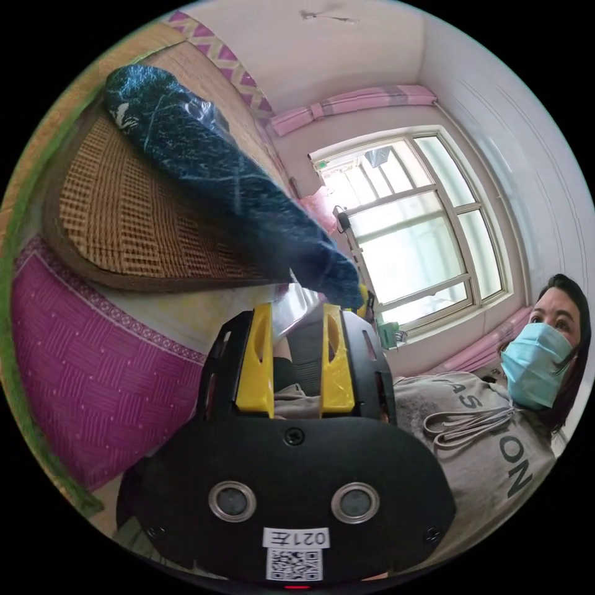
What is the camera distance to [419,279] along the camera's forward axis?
157.1 centimetres

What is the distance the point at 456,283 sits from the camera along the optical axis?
1421 millimetres

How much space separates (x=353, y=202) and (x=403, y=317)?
4.358 feet

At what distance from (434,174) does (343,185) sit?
1.075 m

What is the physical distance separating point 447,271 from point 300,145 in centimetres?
209.6

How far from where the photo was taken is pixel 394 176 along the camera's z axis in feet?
4.848

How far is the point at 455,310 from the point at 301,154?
92.63 inches

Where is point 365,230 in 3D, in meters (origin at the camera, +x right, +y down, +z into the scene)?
(0.662, -0.736, 1.633)

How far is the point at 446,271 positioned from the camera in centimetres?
148.0

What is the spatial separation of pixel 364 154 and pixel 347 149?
0.246 meters

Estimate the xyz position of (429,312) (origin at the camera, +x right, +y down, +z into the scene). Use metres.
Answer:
(1.382, 0.116, 1.588)

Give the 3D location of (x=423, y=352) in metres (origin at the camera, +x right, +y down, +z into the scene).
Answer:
(1.205, 0.499, 1.440)

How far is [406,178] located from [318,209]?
1.281 metres

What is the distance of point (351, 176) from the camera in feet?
5.161

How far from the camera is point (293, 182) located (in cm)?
148.2

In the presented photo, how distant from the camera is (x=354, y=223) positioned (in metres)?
1.645

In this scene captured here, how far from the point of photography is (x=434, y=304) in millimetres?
1565

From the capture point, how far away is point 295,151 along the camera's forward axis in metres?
1.460
